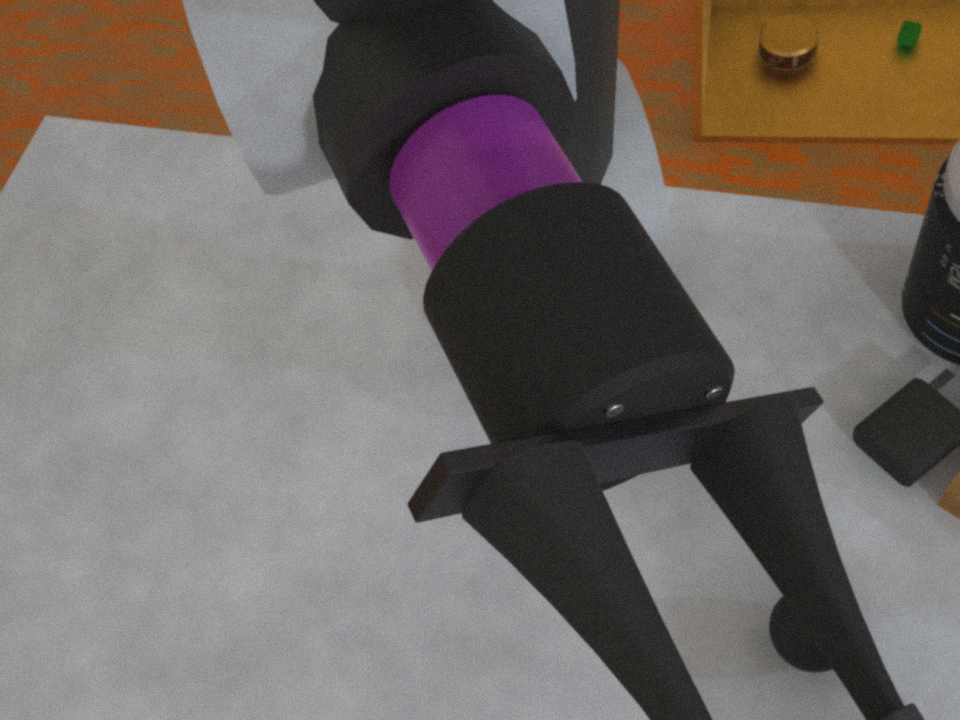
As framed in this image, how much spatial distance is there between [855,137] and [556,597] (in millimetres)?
1447

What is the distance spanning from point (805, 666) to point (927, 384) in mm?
176

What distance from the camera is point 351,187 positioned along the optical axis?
32.9 cm

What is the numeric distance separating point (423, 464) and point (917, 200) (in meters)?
1.086

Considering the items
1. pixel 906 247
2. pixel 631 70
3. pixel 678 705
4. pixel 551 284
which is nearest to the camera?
pixel 678 705

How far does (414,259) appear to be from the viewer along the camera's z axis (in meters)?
0.739

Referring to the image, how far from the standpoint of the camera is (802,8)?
1.691 metres

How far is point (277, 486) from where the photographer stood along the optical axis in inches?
26.43

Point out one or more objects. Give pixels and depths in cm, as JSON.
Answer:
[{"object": "plug", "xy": [911, 430], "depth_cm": 60.0}]

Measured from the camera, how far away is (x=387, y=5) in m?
0.314

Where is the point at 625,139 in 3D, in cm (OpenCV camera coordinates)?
(6.8, -10.3, 51.8)

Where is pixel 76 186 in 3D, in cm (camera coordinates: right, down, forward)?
(-30.1, -13.0, 82.4)

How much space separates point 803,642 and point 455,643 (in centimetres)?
18.5

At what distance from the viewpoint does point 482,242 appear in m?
0.286

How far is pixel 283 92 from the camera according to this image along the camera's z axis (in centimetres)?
33.1

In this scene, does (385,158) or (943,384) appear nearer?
(385,158)

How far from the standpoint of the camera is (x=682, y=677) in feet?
0.782
